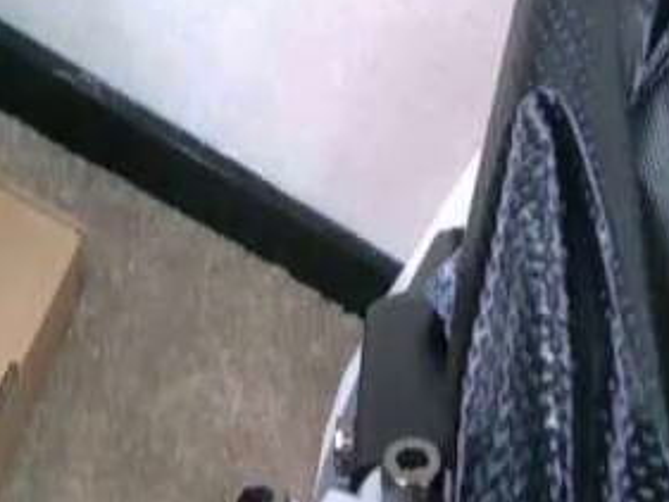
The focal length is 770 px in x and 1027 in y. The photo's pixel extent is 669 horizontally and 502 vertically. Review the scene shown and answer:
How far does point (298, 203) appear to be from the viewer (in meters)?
0.505

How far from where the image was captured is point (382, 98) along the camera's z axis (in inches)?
17.35

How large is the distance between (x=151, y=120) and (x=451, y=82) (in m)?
0.190

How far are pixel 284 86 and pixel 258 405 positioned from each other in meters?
0.150

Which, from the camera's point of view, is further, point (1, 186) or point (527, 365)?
point (1, 186)

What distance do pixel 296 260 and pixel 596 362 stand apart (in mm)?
444

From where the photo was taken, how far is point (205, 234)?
1.719 ft

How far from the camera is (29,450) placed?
0.427 m

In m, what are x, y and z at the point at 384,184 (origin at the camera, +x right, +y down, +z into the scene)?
(0.032, -0.031, 0.478)

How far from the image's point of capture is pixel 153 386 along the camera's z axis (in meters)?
0.470

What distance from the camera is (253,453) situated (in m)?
0.476

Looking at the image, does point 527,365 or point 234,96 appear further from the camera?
point 234,96

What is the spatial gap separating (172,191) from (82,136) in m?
0.060

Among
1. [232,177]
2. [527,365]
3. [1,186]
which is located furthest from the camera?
[232,177]

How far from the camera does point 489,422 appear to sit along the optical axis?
8.8 cm

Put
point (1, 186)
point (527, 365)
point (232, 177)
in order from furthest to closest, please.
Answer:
point (232, 177) > point (1, 186) > point (527, 365)

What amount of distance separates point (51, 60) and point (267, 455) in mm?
221

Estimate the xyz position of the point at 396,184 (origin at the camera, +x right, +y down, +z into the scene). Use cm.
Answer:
(4.0, -3.1, 47.5)

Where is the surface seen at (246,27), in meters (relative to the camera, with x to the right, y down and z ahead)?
(-0.047, -0.092, 0.435)

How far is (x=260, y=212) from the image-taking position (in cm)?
50.9

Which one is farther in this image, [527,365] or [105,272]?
[105,272]

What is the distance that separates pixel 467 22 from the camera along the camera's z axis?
39.8cm

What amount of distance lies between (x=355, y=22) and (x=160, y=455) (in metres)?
0.216
